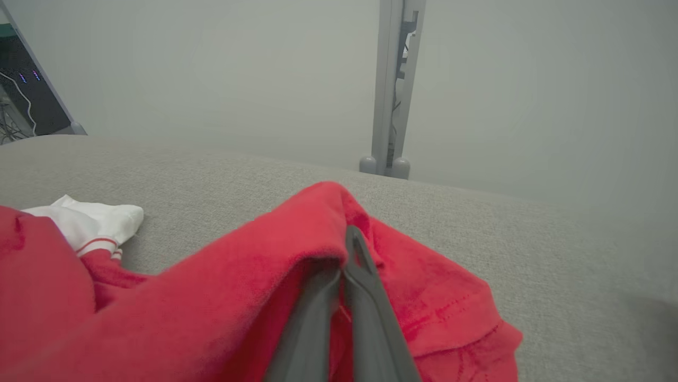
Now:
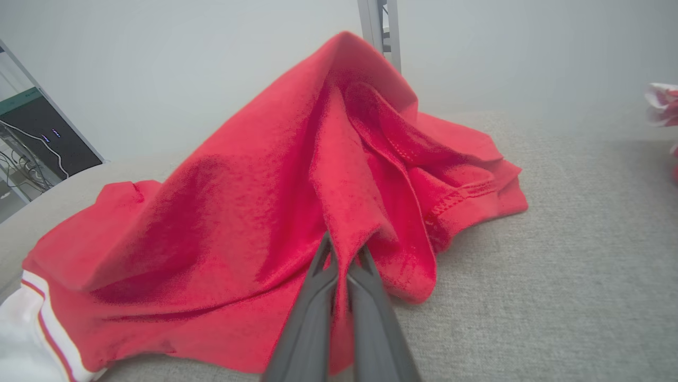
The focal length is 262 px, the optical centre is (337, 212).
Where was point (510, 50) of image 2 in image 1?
[525, 120]
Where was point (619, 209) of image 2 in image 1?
out of view
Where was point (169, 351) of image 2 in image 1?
out of view
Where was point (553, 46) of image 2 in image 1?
[569, 128]
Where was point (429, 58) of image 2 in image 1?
[439, 106]
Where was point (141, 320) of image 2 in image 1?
out of view
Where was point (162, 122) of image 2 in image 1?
[141, 97]
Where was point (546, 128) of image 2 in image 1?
[554, 249]
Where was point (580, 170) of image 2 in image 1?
[588, 335]
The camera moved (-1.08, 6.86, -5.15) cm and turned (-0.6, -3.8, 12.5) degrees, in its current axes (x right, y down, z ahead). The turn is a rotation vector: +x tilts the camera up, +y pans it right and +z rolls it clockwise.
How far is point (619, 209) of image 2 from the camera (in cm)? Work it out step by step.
Match in image 1: out of view, so can't triangulate
Estimated depth ≈ 15.8 cm
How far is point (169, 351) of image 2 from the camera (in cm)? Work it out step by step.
Match in image 1: out of view, so can't triangulate
Estimated depth ≈ 13.9 cm
